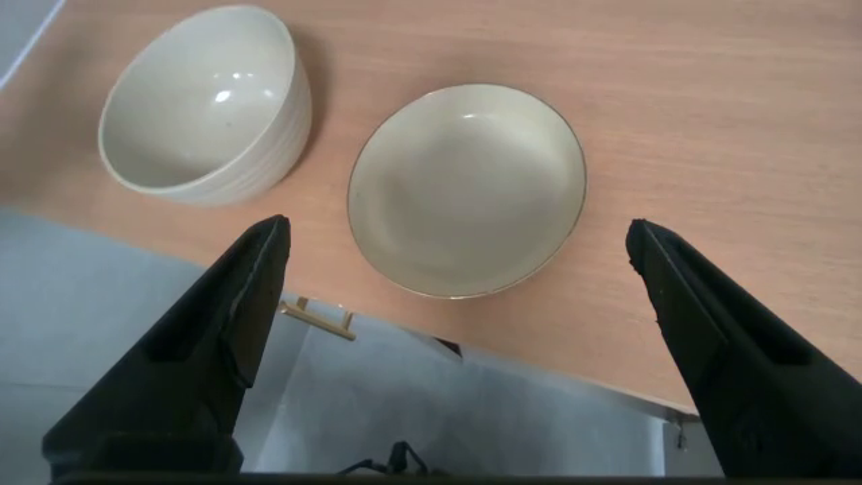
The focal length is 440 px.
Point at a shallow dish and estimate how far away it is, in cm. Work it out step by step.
Position in the image: (469, 189)
Edges: (348, 191), (585, 191)
Span in the image = 585 - 348 = 237 px
True span ≈ 13.7 cm
Distance = focal length * true span / span in the image = 440 * 13.7 / 237 = 25.4 cm
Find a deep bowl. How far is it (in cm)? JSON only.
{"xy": [204, 103], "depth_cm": 33.2}
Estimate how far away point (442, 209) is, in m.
0.26
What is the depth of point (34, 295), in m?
0.54
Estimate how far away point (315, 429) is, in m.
1.02
